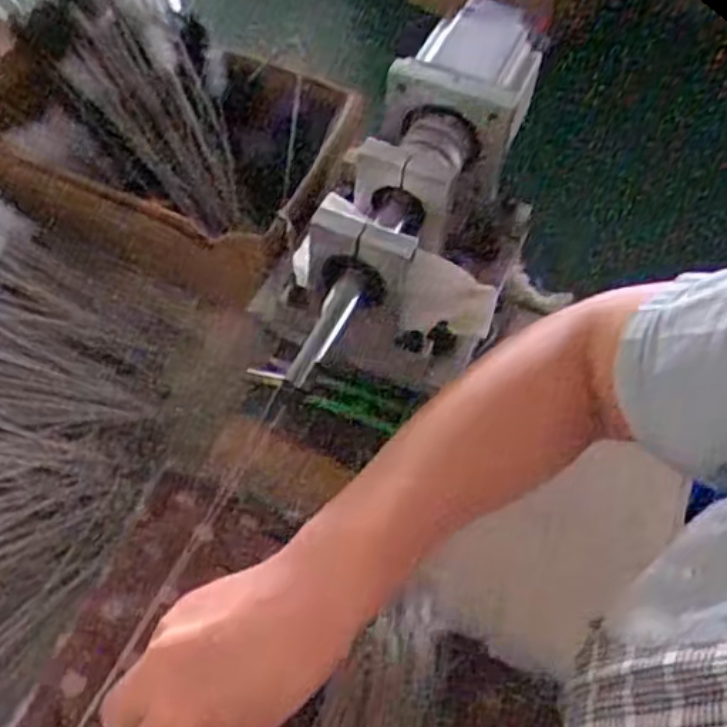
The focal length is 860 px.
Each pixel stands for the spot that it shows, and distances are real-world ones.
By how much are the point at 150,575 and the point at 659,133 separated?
44.6 centimetres

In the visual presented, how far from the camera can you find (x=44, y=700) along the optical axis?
0.423 meters

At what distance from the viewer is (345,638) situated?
38.8 centimetres

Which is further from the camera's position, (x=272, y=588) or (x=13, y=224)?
(x=13, y=224)

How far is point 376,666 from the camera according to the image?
473 mm

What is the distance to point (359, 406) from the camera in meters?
0.557

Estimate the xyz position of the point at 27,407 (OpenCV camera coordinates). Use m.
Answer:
(-0.204, 0.027, 0.522)

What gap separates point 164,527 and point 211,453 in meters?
0.059

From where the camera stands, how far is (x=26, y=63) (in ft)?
2.250

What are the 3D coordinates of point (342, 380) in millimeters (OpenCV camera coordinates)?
(-14, 11, 551)

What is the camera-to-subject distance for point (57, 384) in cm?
54.0

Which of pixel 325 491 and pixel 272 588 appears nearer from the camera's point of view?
pixel 272 588

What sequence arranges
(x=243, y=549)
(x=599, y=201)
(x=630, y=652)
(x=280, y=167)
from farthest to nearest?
(x=280, y=167), (x=599, y=201), (x=243, y=549), (x=630, y=652)

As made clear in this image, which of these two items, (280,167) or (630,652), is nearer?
(630,652)

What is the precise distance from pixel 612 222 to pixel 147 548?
415mm

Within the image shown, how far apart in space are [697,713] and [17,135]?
65.8 cm

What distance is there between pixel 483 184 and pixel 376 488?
0.261 meters

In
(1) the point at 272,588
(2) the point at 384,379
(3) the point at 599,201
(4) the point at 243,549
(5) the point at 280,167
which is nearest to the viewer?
(1) the point at 272,588

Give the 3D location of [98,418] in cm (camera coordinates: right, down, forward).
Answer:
(-17.0, 3.6, 55.3)

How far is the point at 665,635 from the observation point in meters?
0.327

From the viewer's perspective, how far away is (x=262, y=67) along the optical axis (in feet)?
2.296

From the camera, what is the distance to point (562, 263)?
677mm

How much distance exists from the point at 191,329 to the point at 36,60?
0.904 ft
